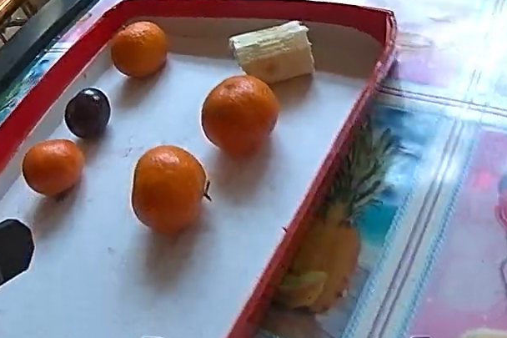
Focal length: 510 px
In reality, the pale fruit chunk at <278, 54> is 1.5 in wide.
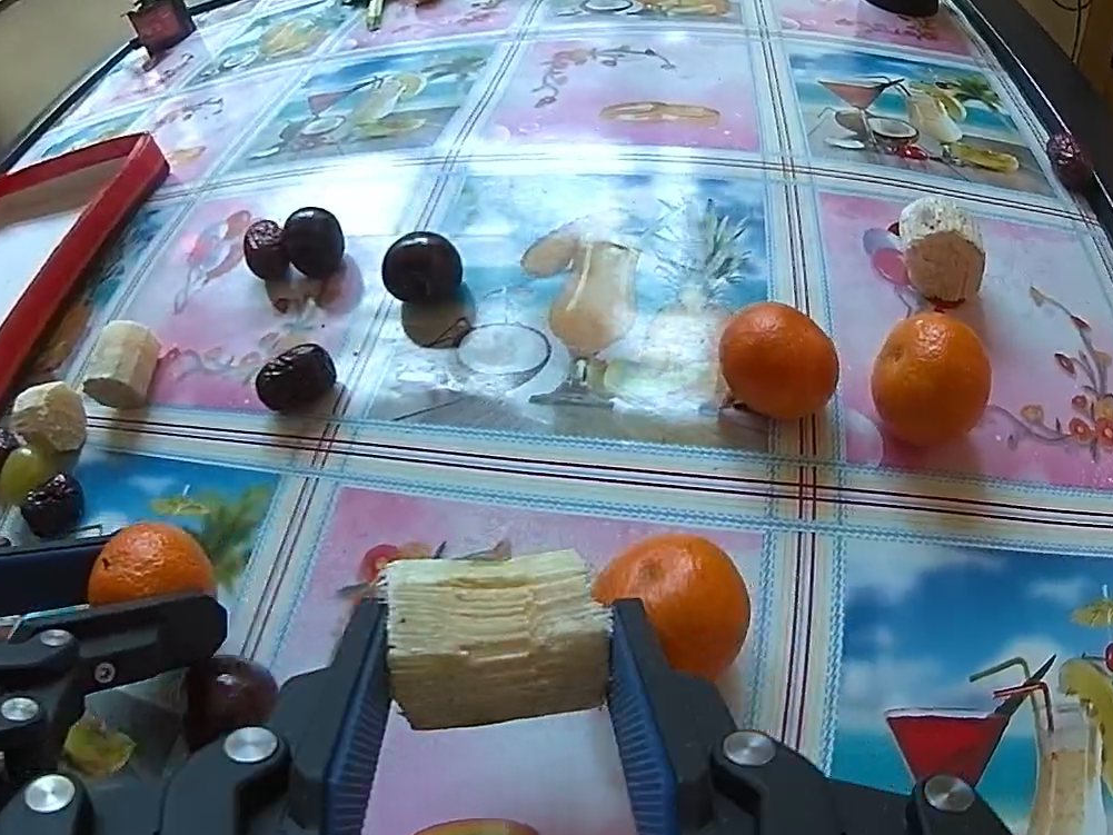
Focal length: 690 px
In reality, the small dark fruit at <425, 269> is 1.1 in wide.
